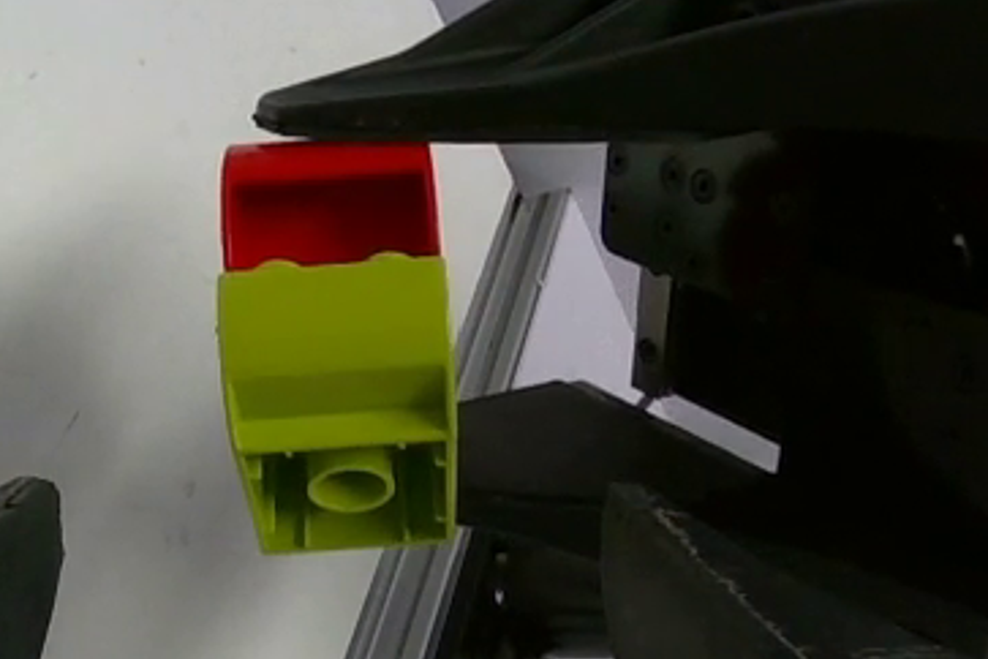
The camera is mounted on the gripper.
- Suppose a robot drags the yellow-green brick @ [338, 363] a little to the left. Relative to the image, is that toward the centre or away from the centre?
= away from the centre
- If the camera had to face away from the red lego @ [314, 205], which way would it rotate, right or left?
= right
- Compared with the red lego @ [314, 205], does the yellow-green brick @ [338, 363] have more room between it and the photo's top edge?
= yes
